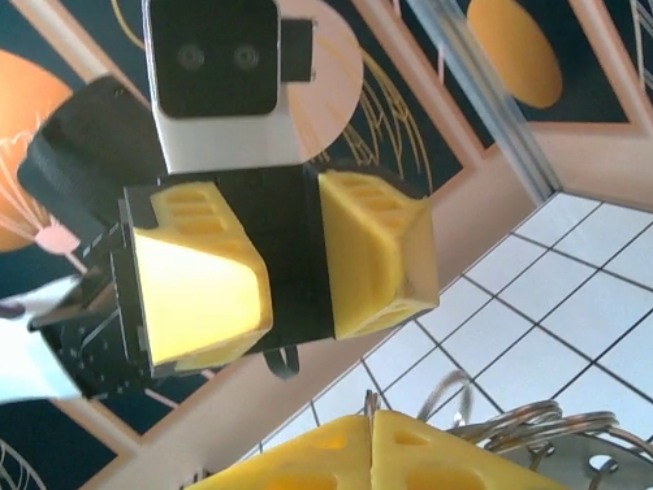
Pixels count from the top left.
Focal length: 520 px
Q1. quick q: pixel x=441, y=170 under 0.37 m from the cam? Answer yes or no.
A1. No

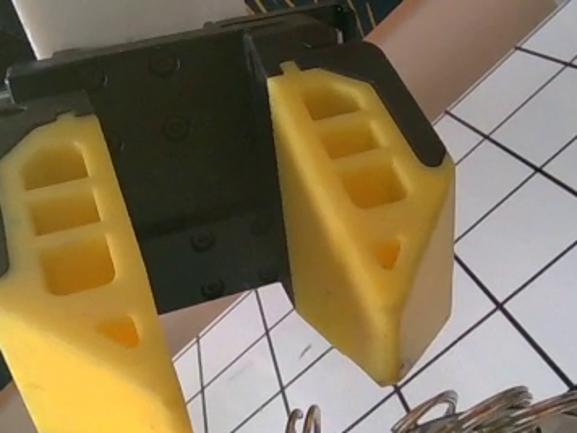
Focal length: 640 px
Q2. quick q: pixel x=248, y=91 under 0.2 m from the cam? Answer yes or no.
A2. Yes

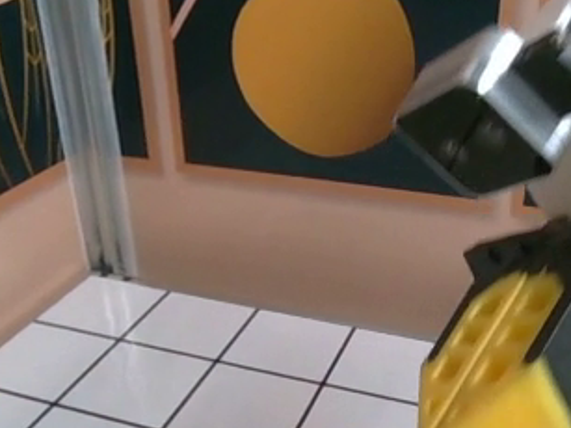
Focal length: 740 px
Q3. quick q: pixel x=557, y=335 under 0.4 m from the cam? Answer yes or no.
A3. Yes

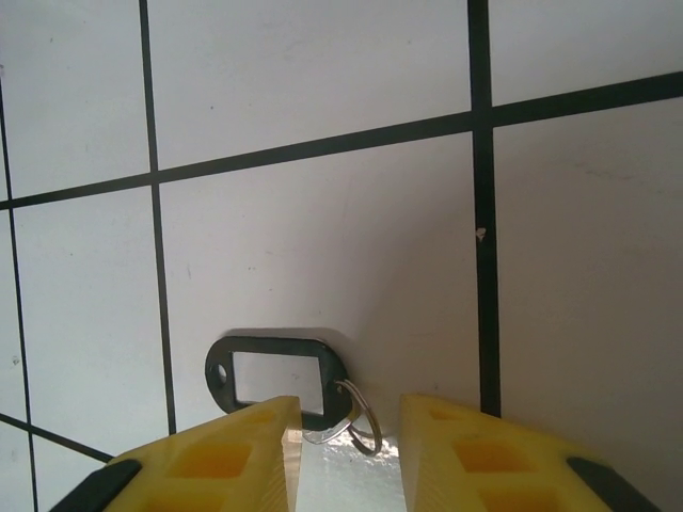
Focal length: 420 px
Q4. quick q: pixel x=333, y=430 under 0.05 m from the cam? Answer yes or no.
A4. No

